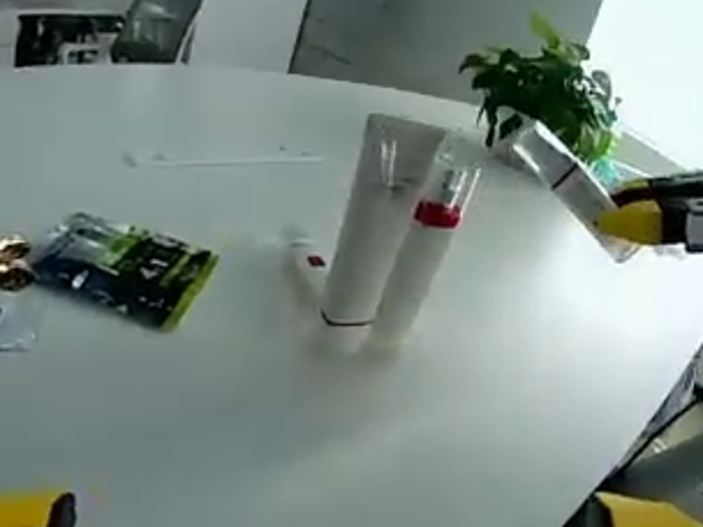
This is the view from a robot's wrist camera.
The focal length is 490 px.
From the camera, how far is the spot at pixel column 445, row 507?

Roughly 280 millimetres

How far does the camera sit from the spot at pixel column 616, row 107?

Roughly 1108 millimetres

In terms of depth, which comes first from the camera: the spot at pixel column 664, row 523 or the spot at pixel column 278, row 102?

The spot at pixel column 664, row 523

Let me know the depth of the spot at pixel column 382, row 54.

Roughly 3260 millimetres

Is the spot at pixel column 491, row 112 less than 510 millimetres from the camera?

No

